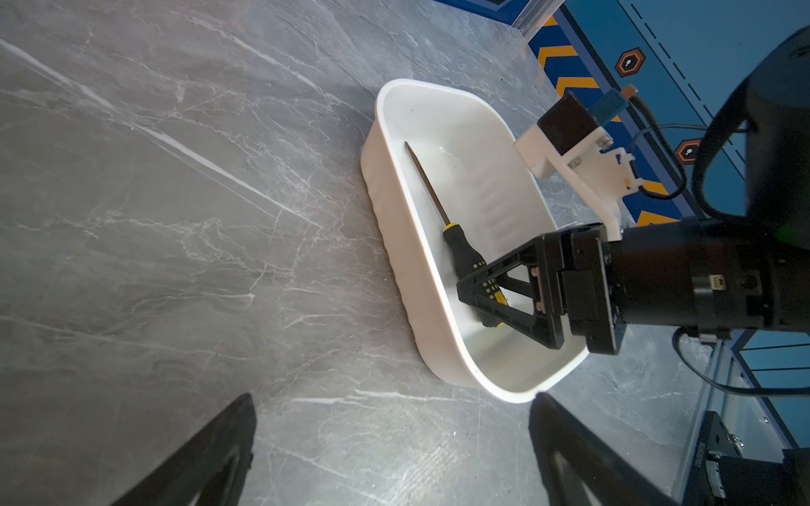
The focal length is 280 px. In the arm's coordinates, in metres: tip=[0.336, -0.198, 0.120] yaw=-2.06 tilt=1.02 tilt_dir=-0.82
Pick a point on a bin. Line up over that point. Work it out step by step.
Bin: at (394, 245)
Going straight down, the gripper lands at: (317, 409)
Error right in the picture ≈ 0.042 m
Error up in the picture ≈ 0.107 m
Picture right, in the arm's axes = (cos(yaw), sin(yaw)) = (cos(-2.06), sin(-2.06)) = (-0.470, -0.883)
Picture up, in the arm's axes = (-sin(yaw), cos(yaw)) = (0.883, -0.470)
Move = error right × picture right + error up × picture up = 0.042 × (-0.470, -0.883) + 0.107 × (0.883, -0.470) = (0.075, -0.087) m
Goal = tip + move = (0.336, -0.198) + (0.075, -0.087) = (0.411, -0.285) m
Length of the move = √(0.075² + (-0.087)²) = 0.115 m
Lined up before the move (within 0.02 m)? 0.115 ≥ 0.02, so no
